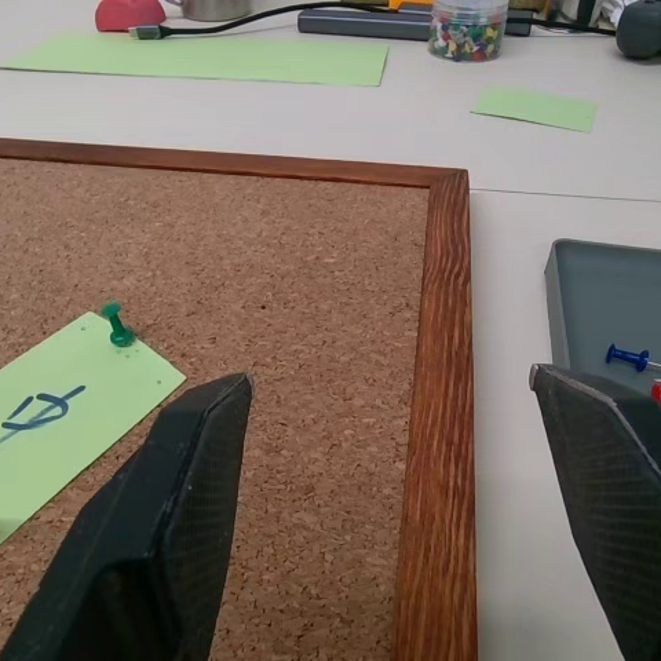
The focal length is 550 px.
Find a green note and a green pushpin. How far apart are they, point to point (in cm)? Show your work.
Green note: pixel (25, 427), depth ~ 15.6 cm
Green pushpin: pixel (114, 322), depth ~ 17.7 cm
Gap in the image plane ~ 3.5 cm
Depth gap = 17.7 - 15.6 = 2.1 cm
Straight-line distance = sqrt(gap in the image plane**2 + depth gap**2) = sqrt(3.5**2 + 2.1**2) = 4.1 cm
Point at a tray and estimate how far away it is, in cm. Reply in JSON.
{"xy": [624, 298], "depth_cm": 21.2}
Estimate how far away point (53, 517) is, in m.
0.137
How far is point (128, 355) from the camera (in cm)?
17.7
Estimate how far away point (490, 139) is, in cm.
33.0
